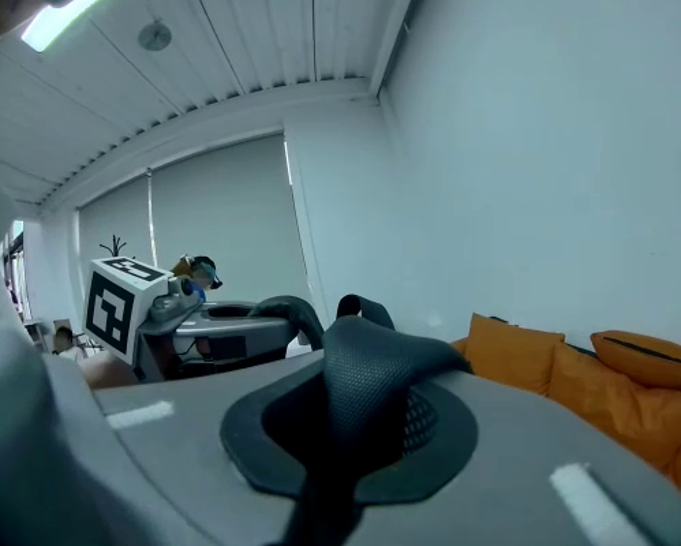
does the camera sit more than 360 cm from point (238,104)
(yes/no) no
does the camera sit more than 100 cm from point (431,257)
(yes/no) yes
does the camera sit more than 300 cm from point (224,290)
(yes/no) no
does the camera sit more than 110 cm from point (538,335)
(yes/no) no
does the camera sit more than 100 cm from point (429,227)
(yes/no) yes
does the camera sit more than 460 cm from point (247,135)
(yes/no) no
